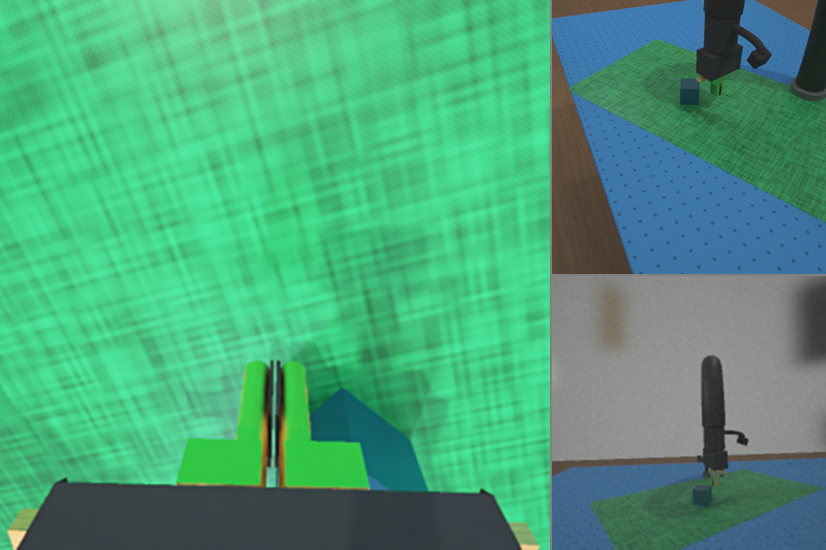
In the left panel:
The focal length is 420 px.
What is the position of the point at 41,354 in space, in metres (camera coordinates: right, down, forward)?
(-0.102, 0.035, 0.182)

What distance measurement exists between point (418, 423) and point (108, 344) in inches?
5.55

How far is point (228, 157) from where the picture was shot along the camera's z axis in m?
0.147

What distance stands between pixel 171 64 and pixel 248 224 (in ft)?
0.192

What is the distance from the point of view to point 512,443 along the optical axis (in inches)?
7.49

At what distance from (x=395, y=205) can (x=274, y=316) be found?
0.208 feet

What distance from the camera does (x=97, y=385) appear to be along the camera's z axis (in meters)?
0.187

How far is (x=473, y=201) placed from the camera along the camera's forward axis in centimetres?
15.0

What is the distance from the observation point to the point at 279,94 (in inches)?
5.47

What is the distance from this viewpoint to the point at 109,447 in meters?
0.200

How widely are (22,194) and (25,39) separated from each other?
52 millimetres

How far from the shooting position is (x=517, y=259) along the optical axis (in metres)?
0.158

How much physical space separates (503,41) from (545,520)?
0.714 feet

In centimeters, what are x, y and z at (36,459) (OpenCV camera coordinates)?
(-11.7, 9.0, 20.5)

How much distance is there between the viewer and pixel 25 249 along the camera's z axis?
16.3 centimetres

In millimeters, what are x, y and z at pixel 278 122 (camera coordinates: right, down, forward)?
(1, -52, 142)

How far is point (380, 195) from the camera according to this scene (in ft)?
0.493
